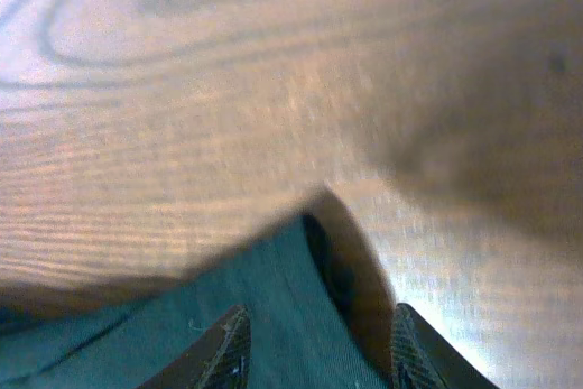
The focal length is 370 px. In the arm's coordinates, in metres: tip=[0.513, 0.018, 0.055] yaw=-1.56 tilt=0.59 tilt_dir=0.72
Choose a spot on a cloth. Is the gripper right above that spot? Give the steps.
Cloth: pixel (79, 359)
Where the gripper would land: (382, 283)
Gap right in the image ~ -0.177 m
Gap up in the image ~ -0.059 m
Image right, in the arm's axes = (cos(yaw), sin(yaw)) = (cos(-1.56), sin(-1.56)) = (0.011, -1.000)
Image up, in the arm's axes = (-sin(yaw), cos(yaw)) = (1.000, 0.011)
Move = gap right * image right + gap up * image up = -0.177 * (0.011, -1.000) + (-0.059) * (1.000, 0.011) = (-0.061, 0.176) m
New position = tip + move = (0.513, 0.018) + (-0.061, 0.176) = (0.452, 0.194) m
Distance to move = sqrt((-0.061)**2 + 0.176**2) = 0.186 m
Lined up (within 0.02 m)? 0.186 >= 0.02, so no
